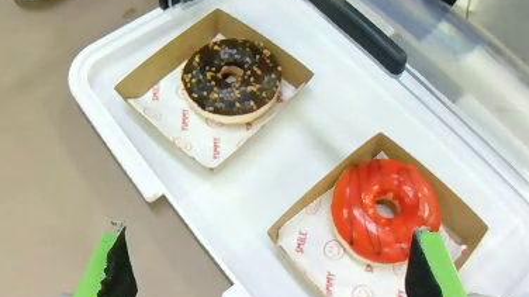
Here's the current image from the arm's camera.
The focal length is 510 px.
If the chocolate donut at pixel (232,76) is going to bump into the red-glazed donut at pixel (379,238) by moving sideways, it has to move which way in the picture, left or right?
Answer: Right
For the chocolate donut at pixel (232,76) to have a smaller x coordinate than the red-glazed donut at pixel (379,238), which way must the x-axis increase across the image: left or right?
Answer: Right
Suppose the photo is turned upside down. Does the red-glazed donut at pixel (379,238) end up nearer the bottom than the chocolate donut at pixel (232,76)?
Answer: No
